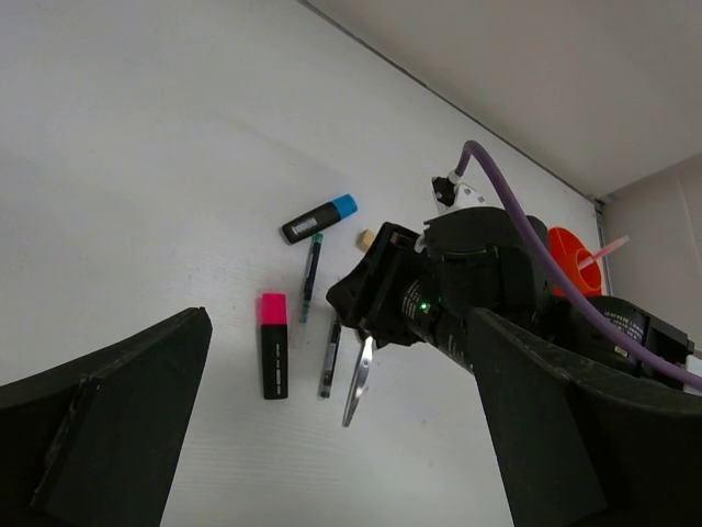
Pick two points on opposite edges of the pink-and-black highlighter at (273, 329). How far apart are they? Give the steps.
Physical size ~ 10.4 cm
Edges: (272, 292), (276, 398)
Apparent size = sqrt((276 - 272)**2 + (398 - 292)**2) = 106 px
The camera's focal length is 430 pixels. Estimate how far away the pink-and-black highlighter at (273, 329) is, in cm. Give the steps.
Distance = focal length * physical size / apparent size = 430 * 10.4 / 106 = 42.2 cm
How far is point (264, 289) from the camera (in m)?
0.450
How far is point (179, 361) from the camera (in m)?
0.124
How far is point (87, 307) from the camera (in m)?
0.355
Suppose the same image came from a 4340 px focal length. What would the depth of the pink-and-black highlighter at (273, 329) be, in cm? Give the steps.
Distance = focal length * physical size / apparent size = 4340 * 10.4 / 106 = 425.8 cm
